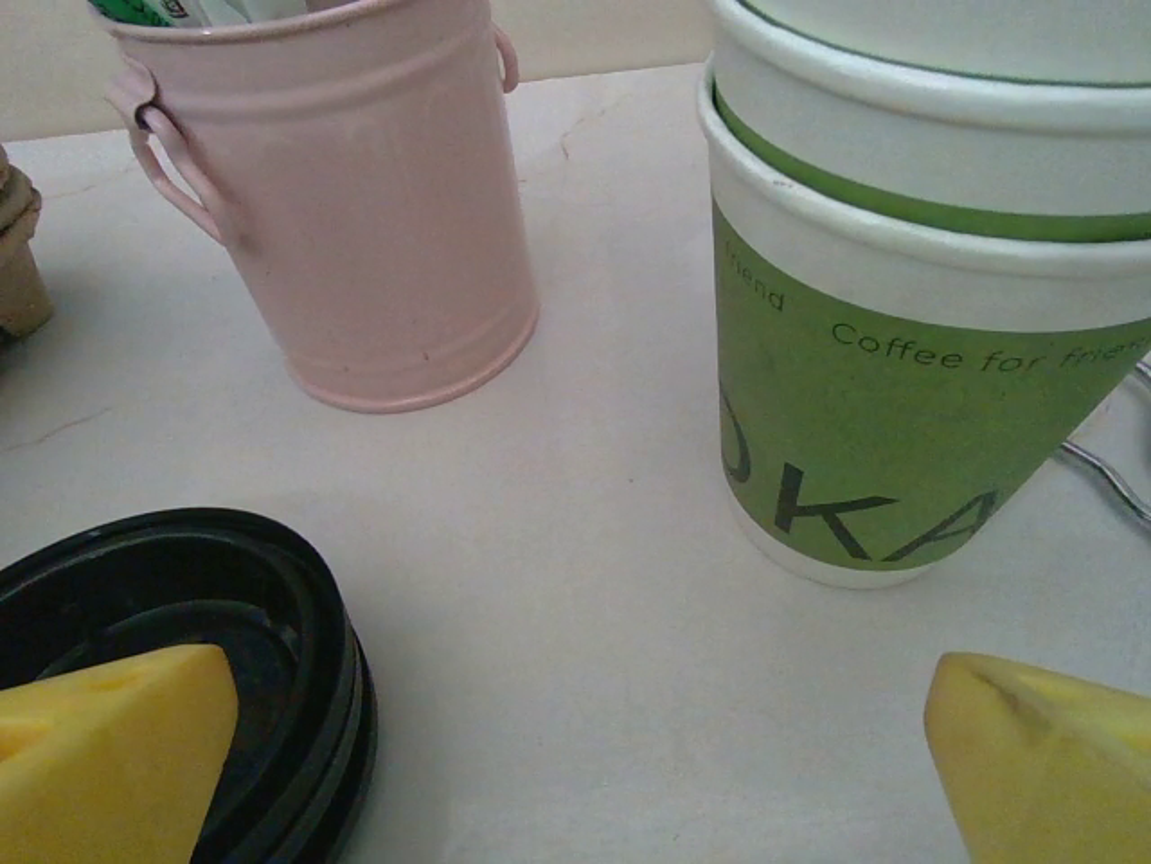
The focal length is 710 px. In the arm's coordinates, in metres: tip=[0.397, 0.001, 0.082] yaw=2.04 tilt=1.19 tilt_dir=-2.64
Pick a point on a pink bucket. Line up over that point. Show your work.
Pink bucket: at (337, 139)
Going straight down, the gripper lands at: (605, 813)
Error right in the image ≈ -0.053 m
Error up in the image ≈ 0.117 m
Image right, in the arm's axes = (cos(yaw), sin(yaw)) = (cos(2.04), sin(2.04)) = (-0.452, 0.892)
Image up, in the arm's axes = (-sin(yaw), cos(yaw)) = (-0.892, -0.452)
Move = error right · image right + error up · image up = -0.053 · (-0.452, 0.892) + 0.117 · (-0.892, -0.452) = (-0.080, -0.100) m
Target = tip + move = (0.397, 0.001) + (-0.080, -0.100) = (0.317, -0.099) m
Distance to move = √((-0.080)² + (-0.100)²) = 0.128 m
Lined up before moving (within 0.02 m)? 0.128 ≥ 0.02, so no
